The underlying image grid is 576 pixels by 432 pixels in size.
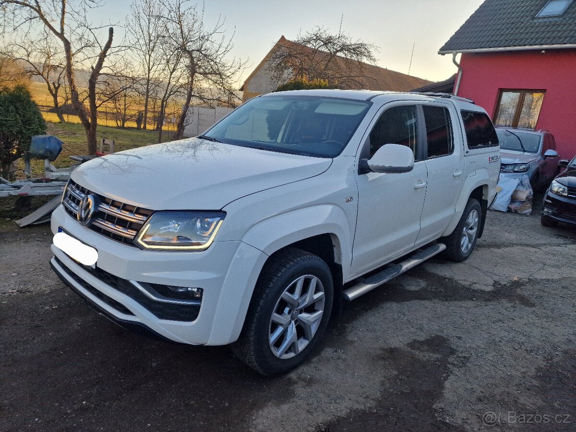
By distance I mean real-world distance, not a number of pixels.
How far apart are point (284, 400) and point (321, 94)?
8.27 ft

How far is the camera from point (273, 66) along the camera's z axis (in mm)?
17859

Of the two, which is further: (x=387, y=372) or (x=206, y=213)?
(x=387, y=372)

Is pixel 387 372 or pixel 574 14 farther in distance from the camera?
pixel 574 14

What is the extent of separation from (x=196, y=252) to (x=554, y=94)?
1273cm

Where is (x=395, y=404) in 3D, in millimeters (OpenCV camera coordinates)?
(670, 1172, 2588)

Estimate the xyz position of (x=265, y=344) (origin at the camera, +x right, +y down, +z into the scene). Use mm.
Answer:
(-135, 760, 2463)

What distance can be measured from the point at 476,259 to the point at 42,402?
4.99m

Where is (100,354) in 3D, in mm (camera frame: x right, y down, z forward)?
(-1273, 943, 2824)

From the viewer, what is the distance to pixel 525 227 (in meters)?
7.59

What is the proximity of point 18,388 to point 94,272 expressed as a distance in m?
0.82

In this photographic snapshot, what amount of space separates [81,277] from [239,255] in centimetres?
104

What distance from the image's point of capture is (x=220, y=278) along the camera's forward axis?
2.16m

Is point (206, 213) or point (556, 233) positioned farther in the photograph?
point (556, 233)

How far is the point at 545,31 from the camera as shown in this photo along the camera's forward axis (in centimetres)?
1177

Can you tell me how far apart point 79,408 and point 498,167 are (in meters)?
5.24

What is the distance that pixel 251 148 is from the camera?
10.6 ft

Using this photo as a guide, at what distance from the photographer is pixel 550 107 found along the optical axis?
1165 cm

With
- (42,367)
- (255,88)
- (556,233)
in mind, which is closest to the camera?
(42,367)

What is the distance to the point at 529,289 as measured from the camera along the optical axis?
466 centimetres

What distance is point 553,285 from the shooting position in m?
4.82

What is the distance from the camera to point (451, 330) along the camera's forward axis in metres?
3.59

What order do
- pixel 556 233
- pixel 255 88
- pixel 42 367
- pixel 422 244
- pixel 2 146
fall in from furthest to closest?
pixel 255 88 → pixel 556 233 → pixel 2 146 → pixel 422 244 → pixel 42 367
